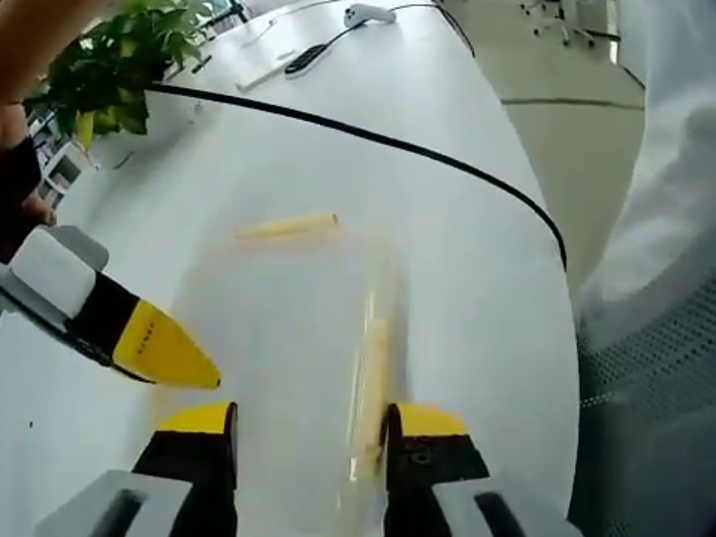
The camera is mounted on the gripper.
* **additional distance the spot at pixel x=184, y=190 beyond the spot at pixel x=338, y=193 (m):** 0.09
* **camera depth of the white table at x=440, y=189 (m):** 0.25
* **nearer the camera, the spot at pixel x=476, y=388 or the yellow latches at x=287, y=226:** spot at pixel x=476, y=388
